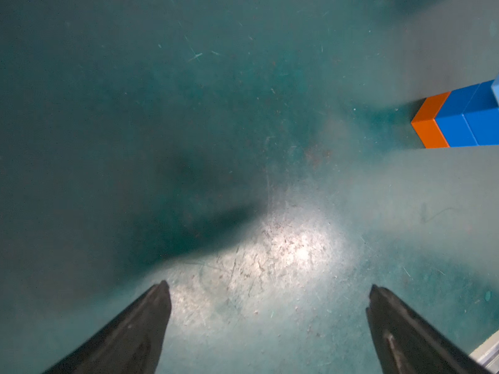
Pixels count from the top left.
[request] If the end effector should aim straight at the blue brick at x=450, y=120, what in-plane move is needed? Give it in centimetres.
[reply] Right 13.3 centimetres / up 5.7 centimetres
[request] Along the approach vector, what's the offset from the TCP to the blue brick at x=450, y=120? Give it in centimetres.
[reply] 9.4 centimetres
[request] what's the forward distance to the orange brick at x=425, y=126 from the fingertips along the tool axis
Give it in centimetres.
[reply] 11.1 centimetres
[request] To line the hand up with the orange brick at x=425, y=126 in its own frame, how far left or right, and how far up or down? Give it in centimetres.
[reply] Right 12.8 centimetres / up 4.8 centimetres
